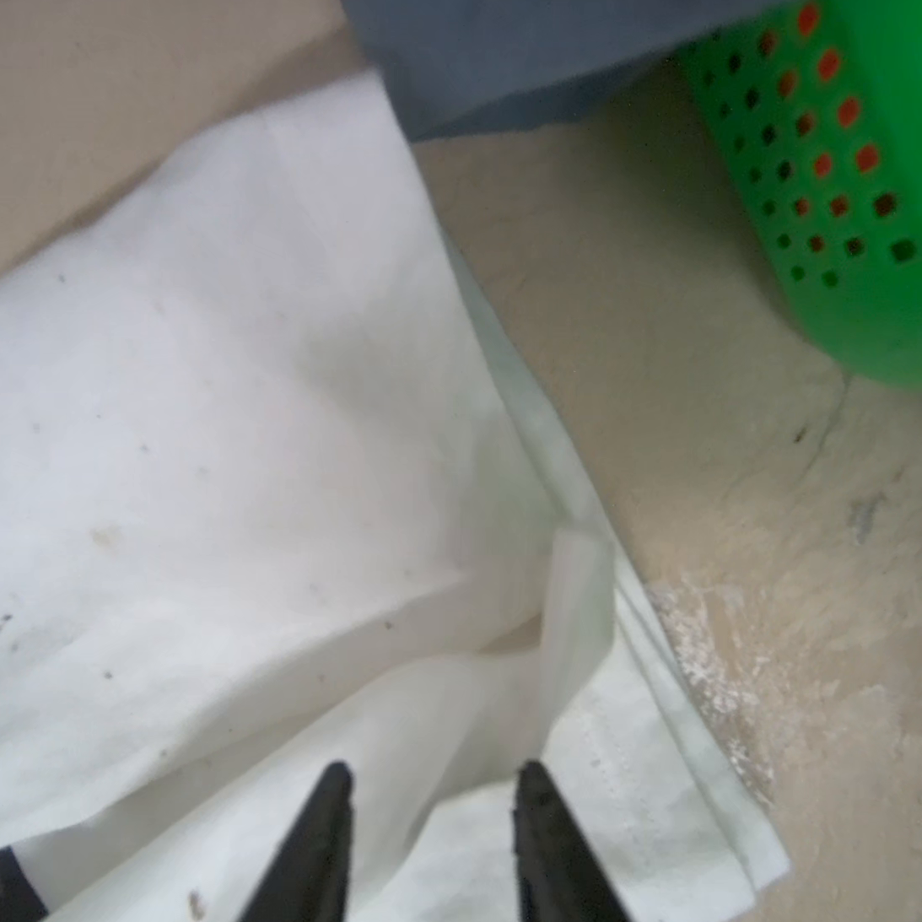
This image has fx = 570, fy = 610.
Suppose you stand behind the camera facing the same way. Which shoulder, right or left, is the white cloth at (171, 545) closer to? left
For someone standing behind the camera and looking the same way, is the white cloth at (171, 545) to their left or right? left
